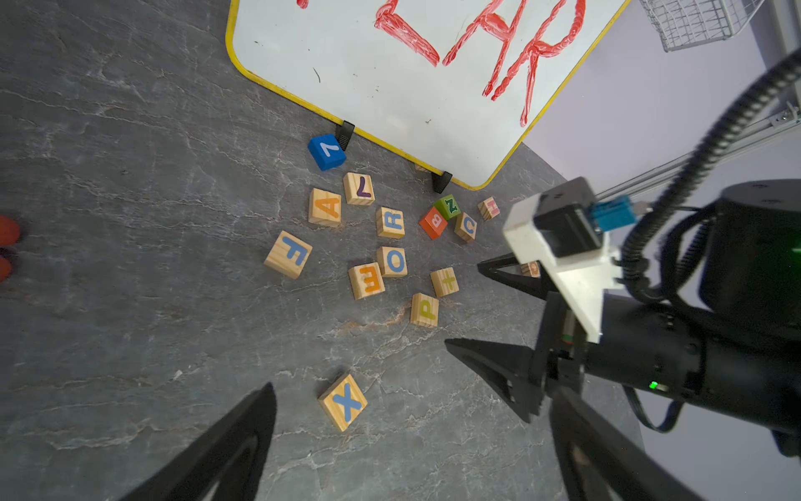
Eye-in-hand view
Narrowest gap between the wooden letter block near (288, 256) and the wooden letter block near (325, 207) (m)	0.03
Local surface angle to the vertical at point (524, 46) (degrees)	29
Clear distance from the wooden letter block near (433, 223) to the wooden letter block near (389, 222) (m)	0.04
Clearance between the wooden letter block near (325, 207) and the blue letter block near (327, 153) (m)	0.03
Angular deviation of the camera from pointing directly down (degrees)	40
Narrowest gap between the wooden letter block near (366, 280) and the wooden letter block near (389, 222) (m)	0.04
